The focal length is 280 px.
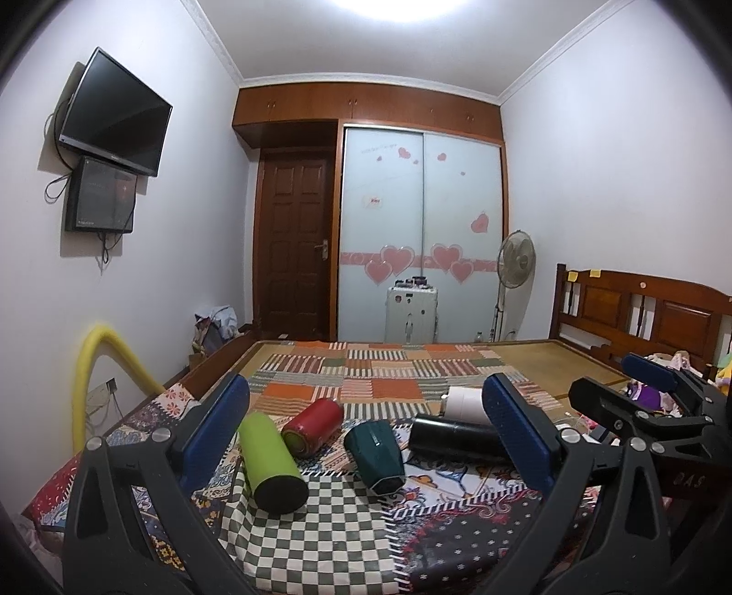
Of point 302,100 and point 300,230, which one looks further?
point 300,230

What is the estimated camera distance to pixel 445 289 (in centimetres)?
235.7

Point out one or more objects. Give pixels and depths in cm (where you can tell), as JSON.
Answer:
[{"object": "red bottle", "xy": [314, 426], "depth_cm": 37.3}, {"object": "dark teal faceted cup", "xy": [375, 453], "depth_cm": 30.0}, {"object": "black flask", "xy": [453, 440], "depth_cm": 33.9}, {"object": "green bottle", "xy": [270, 458], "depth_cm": 27.2}, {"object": "white bottle", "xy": [462, 401], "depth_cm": 40.4}, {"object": "patterned cloth", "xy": [320, 540]}]

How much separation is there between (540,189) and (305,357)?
6.619 feet

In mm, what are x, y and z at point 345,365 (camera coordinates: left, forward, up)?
(92, 1219, -315)

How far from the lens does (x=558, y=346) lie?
1.476 m

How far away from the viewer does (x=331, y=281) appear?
228.4 centimetres

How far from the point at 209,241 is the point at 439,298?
1.981m

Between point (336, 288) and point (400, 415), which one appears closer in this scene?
point (400, 415)

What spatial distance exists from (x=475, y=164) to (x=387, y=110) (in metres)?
0.924

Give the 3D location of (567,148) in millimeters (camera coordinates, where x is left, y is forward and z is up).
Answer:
(-1359, 1339, 988)

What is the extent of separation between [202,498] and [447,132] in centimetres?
273.1

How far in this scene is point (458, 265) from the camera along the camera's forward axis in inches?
91.96

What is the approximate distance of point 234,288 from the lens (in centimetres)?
256.8

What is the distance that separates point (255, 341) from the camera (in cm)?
145.0

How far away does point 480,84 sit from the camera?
6.275 ft

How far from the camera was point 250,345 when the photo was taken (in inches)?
53.10

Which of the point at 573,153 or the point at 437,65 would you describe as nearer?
the point at 573,153
